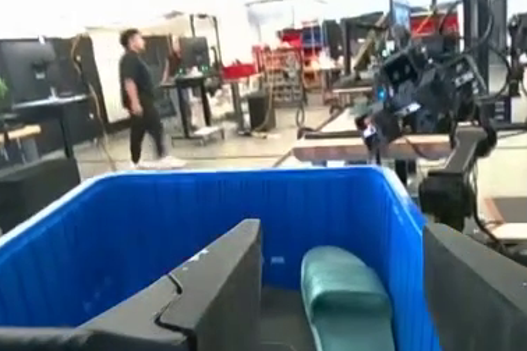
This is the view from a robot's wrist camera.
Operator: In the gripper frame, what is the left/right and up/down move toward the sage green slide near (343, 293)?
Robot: right by 1.1 in and down by 10.3 in
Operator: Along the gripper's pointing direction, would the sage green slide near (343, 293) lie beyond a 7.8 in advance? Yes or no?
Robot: yes
